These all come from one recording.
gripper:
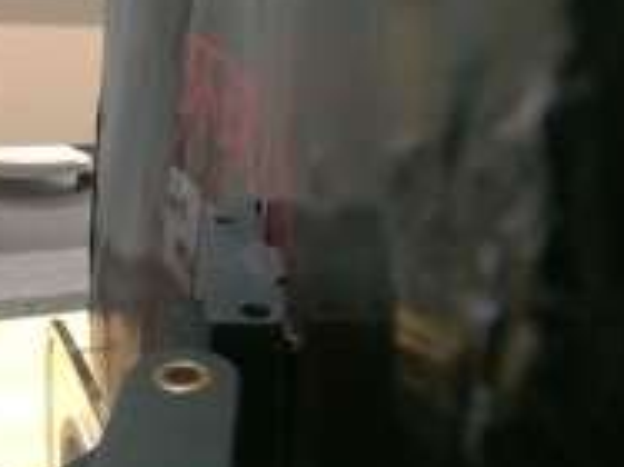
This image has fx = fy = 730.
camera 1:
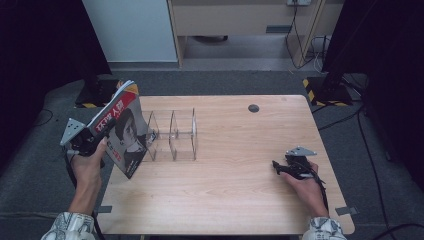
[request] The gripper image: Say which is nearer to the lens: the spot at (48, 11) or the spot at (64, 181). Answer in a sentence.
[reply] Of the two, the spot at (48, 11) and the spot at (64, 181), the one nearest the camera is the spot at (48, 11).
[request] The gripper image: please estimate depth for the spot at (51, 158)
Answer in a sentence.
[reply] The spot at (51, 158) has a depth from the camera of 1.85 meters.
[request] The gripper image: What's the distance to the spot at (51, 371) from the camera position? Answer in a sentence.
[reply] The distance from the camera to the spot at (51, 371) comes out to 0.23 meters.
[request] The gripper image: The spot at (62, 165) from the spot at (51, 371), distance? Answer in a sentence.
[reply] The direct distance between the spot at (62, 165) and the spot at (51, 371) works out to 1.77 meters.
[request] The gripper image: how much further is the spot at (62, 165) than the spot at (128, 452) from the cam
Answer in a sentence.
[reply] Subtracting the depth of the spot at (128, 452) from that of the spot at (62, 165) gives 1.81 meters.
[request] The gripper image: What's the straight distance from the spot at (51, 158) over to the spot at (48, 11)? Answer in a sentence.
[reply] The direct distance between the spot at (51, 158) and the spot at (48, 11) works out to 0.60 meters.
